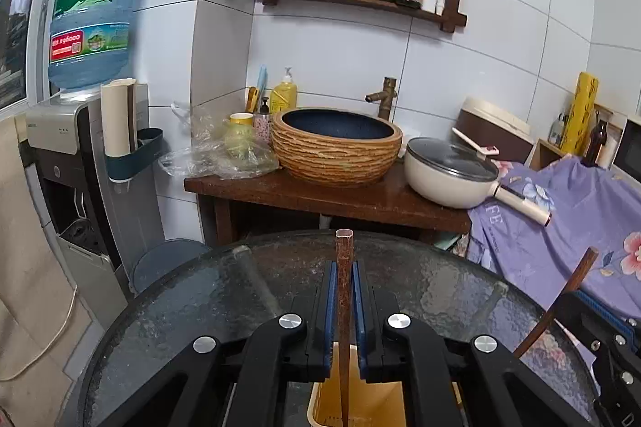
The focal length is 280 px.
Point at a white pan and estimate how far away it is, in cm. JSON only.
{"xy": [449, 173], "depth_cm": 65.9}
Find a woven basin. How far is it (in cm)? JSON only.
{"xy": [327, 147], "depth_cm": 65.1}
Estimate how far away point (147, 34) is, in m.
0.53
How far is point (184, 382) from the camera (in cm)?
5.2
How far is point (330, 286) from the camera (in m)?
0.10
